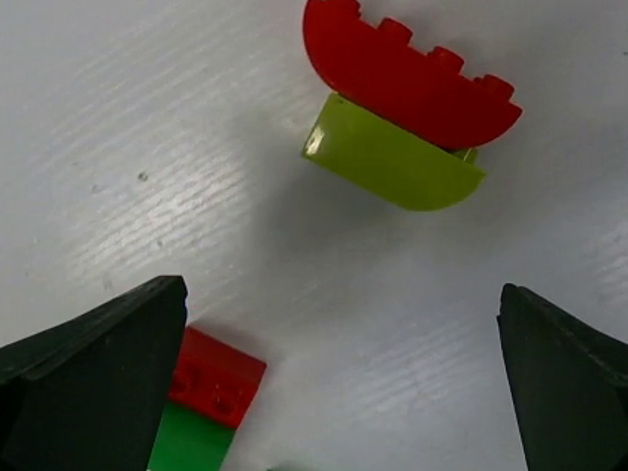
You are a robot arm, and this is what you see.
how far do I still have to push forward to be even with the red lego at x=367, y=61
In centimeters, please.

4.9 cm

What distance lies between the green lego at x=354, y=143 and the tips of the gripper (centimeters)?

4.1 cm

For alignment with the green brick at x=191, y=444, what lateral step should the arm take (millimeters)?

46 mm left

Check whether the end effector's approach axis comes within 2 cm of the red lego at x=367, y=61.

no

